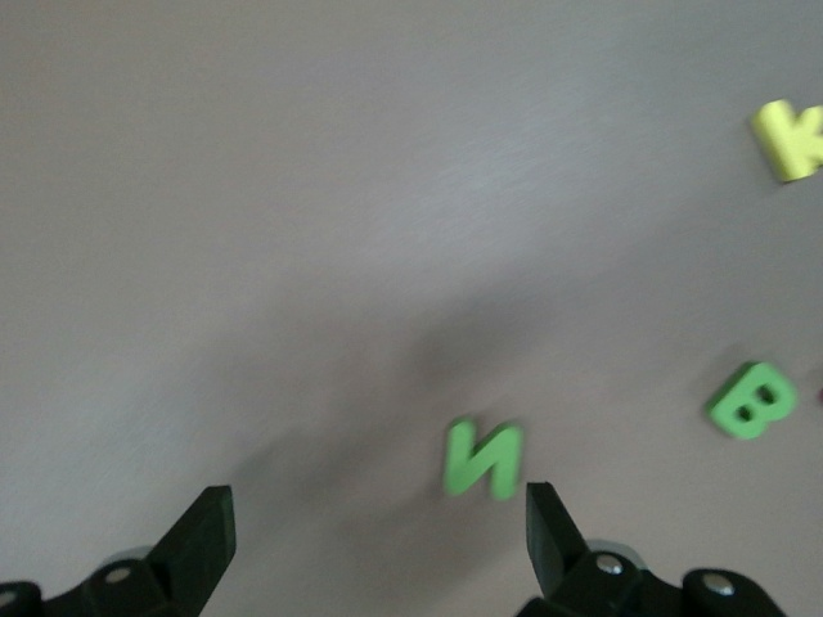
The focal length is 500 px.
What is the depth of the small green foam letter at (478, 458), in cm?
21.2
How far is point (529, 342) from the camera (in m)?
0.216
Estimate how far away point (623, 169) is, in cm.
20.9
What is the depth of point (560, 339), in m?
0.215
